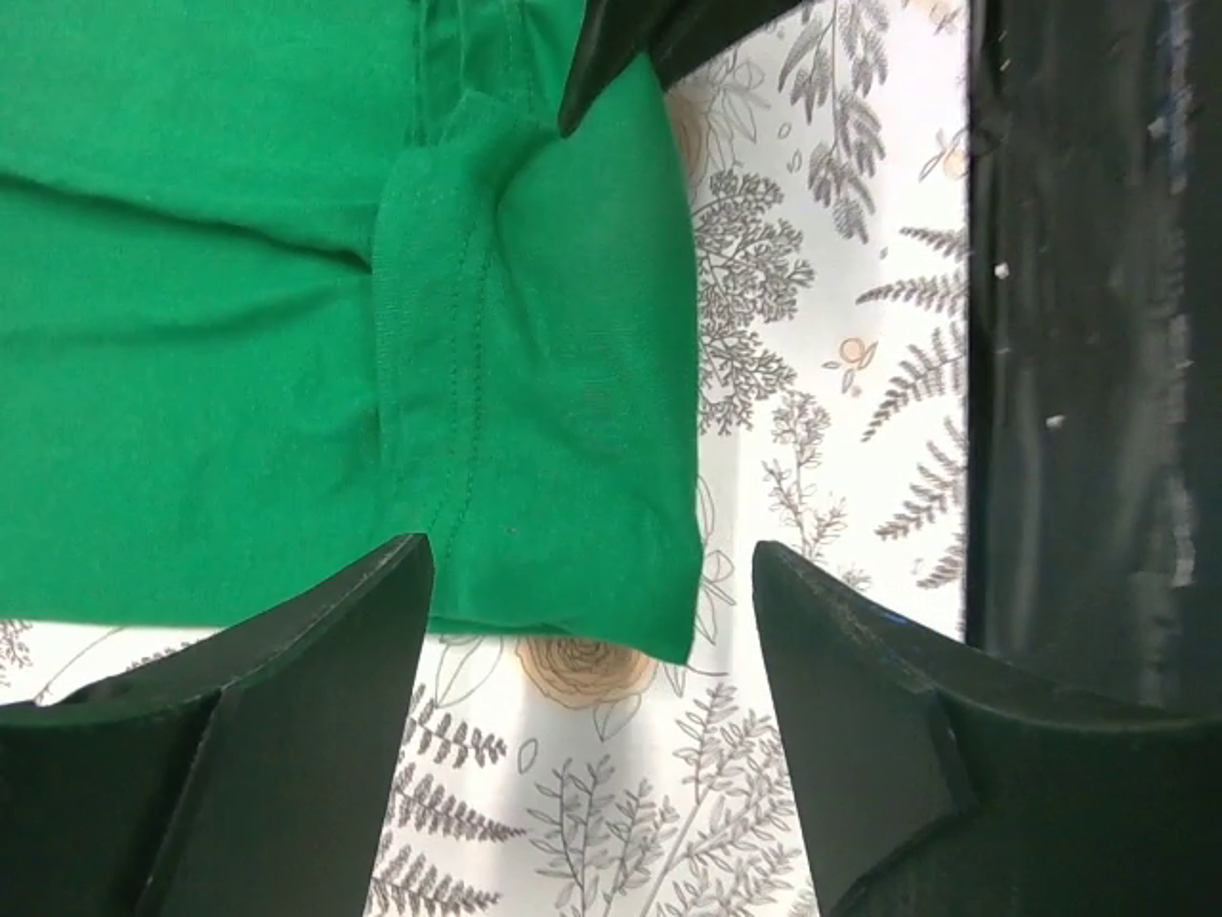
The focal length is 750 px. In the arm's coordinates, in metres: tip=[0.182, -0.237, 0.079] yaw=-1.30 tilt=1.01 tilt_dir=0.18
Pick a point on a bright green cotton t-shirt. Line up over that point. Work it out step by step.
Bright green cotton t-shirt: pixel (329, 306)
Spot straight below the gripper: (570, 556)
Gap right in the picture ≈ -0.063 m
Gap up in the picture ≈ 0.066 m
Picture right, in the arm's axes = (cos(yaw), sin(yaw)) = (cos(-1.30), sin(-1.30)) = (0.267, -0.964)
Picture up, in the arm's axes = (-sin(yaw), cos(yaw)) = (0.964, 0.267)
Move = gap right × picture right + gap up × picture up = -0.063 × (0.267, -0.964) + 0.066 × (0.964, 0.267) = (0.047, 0.078) m
Target = tip + move = (0.182, -0.237) + (0.047, 0.078) = (0.229, -0.159) m
Length of the move = √(0.047² + 0.078²) = 0.091 m
Lined up to begin with (within 0.02 m)? 0.091 ≥ 0.02, so no
